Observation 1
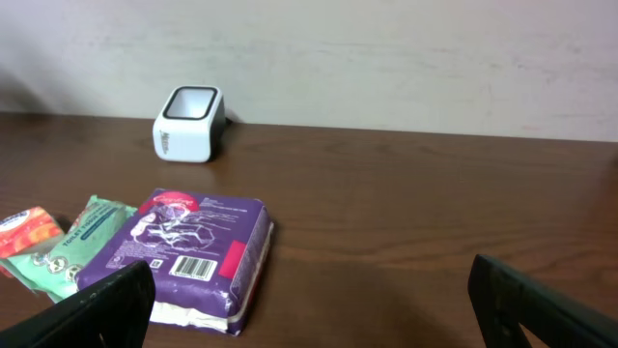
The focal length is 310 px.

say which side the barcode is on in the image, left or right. left
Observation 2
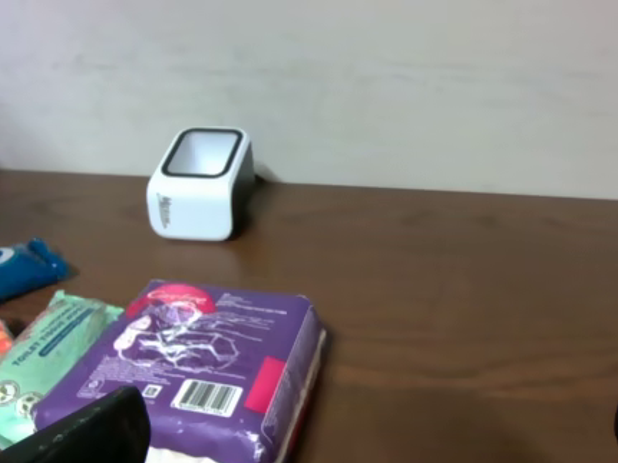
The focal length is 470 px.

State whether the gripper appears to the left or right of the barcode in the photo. right
